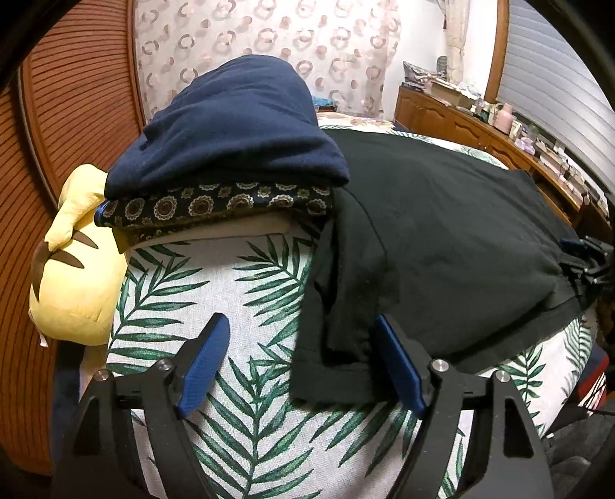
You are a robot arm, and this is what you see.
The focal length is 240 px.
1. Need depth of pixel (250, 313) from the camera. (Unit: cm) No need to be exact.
12 cm
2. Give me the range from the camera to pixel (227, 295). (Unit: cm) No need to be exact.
12 cm
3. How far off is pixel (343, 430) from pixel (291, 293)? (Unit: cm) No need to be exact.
8 cm
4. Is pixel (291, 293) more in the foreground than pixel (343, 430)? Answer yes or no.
No
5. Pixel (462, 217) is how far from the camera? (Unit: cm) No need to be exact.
19 cm
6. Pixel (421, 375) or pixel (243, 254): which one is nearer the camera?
Pixel (421, 375)
